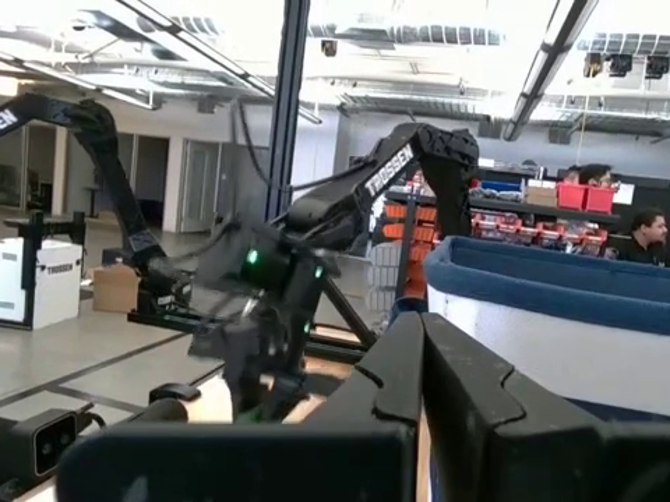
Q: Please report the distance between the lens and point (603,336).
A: 14.0 centimetres.
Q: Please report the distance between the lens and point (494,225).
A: 225.0 centimetres.
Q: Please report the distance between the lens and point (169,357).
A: 292.4 centimetres.
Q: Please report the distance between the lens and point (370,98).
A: 432.3 centimetres.
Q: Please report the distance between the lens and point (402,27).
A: 335.6 centimetres.
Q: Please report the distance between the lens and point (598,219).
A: 203.7 centimetres.
